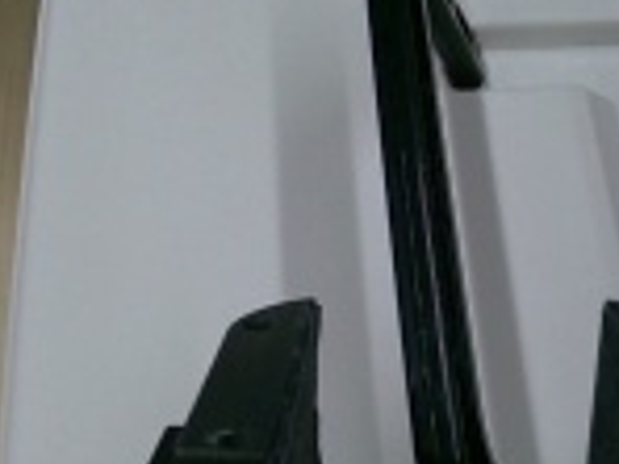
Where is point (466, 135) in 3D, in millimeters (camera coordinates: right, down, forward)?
(31, -19, 182)

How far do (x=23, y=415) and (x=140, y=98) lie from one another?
0.07 meters

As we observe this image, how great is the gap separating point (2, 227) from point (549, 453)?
0.811ft

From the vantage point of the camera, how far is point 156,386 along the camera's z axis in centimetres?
15.7

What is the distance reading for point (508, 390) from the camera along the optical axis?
0.15m

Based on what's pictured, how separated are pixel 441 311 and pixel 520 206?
7.1cm

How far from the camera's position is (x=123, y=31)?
19.8cm

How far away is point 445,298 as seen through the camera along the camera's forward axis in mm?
111

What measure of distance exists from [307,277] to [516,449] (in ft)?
0.16

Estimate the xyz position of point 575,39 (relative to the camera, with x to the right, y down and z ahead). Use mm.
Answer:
(58, -41, 197)

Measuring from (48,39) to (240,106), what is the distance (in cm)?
4.5

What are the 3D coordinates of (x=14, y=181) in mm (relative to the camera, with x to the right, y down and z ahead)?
(-109, -18, 349)

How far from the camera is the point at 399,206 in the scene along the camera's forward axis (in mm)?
125

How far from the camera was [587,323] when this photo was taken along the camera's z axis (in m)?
0.16

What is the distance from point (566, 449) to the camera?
0.15m

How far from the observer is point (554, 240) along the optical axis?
17.0cm

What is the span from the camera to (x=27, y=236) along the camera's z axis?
175 millimetres
